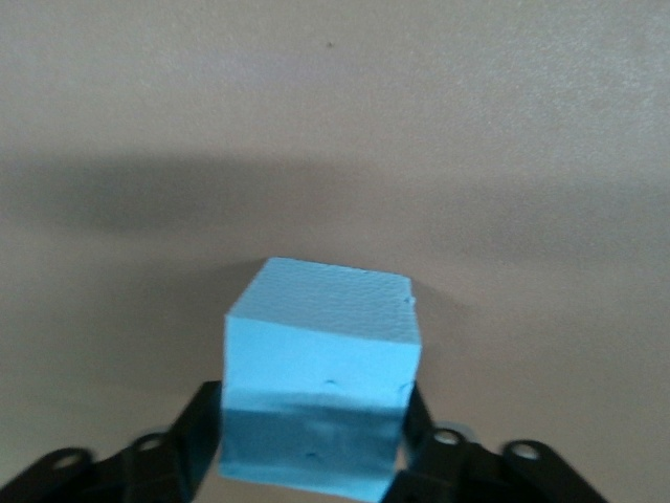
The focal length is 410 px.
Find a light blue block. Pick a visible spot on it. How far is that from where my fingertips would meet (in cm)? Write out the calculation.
Where the fingertips would meet: pixel (310, 400), depth ≈ 16.4 cm
Light blue block: pixel (325, 343), depth ≈ 11.9 cm
Forward = object depth - fingertip depth = 11.9 - 16.4 = -4.5 cm
Right of the fingertips ≈ 0.7 cm
Down from the fingertips ≈ -3.3 cm
Straight-line distance = sqrt(forward^2 + right^2 + down^2) = sqrt((-4.5)^2 + 0.7^2 + (-3.3)^2) = 5.6 cm
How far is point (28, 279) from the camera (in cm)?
18.7
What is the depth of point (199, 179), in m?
0.166
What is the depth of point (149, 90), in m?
0.158
